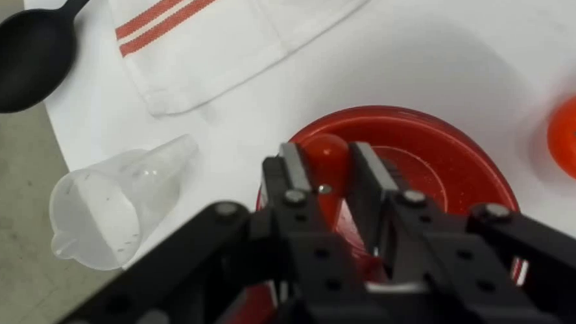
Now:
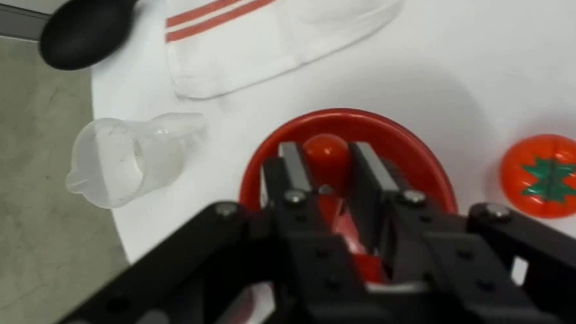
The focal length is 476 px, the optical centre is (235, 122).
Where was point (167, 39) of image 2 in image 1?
[123, 52]
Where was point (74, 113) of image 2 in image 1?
[37, 113]
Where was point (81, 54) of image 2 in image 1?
[24, 92]
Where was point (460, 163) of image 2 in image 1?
[497, 133]
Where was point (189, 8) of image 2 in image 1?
[139, 10]
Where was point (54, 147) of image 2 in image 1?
[27, 151]
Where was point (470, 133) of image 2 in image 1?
[503, 97]
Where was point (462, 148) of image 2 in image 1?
[496, 115]
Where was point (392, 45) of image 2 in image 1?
[393, 11]
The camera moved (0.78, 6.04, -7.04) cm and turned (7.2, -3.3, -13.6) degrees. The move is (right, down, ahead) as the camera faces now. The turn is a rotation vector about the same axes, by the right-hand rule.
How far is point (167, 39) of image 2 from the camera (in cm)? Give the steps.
Same point in image 1: (123, 52)
Lens distortion: small
With the camera's turn undone = (123, 52) rotated by (-7.2, 3.3, 13.6) degrees = (165, 92)
Disparity in y = 92 - 39 = 53 px
Pixels from centre = 92 - 122 = -30 px
Depth = (focal length * move down - pixels from centre * move ahead) / disparity = (476 * 6.04 - (-30) * (-7.04)) / 53 = (2875.04 - 211.2) / 53 = 2663.84 / 53 = 50.3 cm
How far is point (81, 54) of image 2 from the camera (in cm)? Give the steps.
Same point in image 1: (24, 92)
Lens distortion: small
With the camera's turn undone = (24, 92) rotated by (-7.2, 3.3, 13.6) degrees = (63, 107)
Disparity in y = 107 - 54 = 53 px
Pixels from centre = 107 - 122 = -15 px
Depth = (focal length * move down - pixels from centre * move ahead) / disparity = (476 * 6.04 - (-15) * (-7.04)) / 53 = (2875.04 - 105.6) / 53 = 2769.44 / 53 = 52.3 cm
